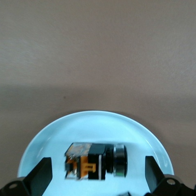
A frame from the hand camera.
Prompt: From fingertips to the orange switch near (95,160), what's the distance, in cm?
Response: About 0.4 cm

